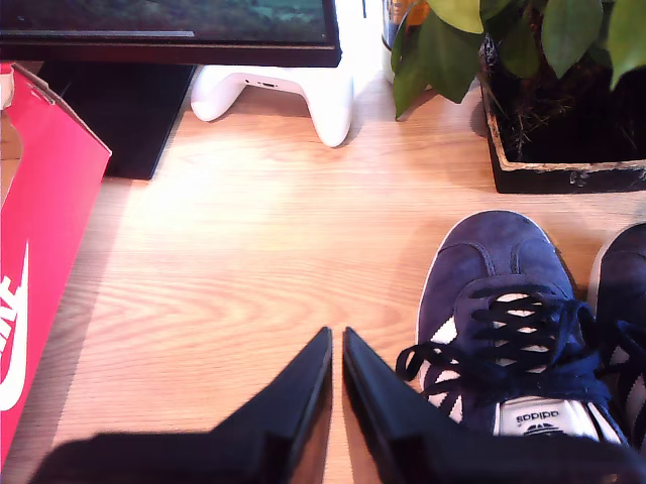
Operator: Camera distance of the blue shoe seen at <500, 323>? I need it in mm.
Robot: Around 251 mm.
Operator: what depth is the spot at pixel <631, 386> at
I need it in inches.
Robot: I'd estimate 11.2 in.
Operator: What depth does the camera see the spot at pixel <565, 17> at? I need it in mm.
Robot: Looks like 216 mm.
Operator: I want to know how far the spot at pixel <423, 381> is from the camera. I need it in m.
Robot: It's roughly 0.281 m from the lens.
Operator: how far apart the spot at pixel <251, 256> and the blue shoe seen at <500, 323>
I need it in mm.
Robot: I get 204 mm.
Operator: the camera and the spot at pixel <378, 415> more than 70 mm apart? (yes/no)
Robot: yes
